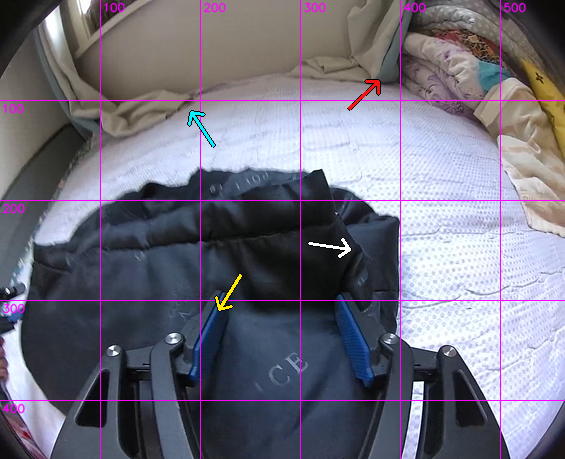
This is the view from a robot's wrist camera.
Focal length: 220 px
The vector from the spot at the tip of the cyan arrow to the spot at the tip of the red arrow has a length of 52.6 centimeters.
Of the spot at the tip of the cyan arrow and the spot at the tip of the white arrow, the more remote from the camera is the spot at the tip of the cyan arrow.
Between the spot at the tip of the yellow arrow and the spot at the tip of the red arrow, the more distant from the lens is the spot at the tip of the red arrow.
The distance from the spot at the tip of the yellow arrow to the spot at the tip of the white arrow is 7.1 centimeters.
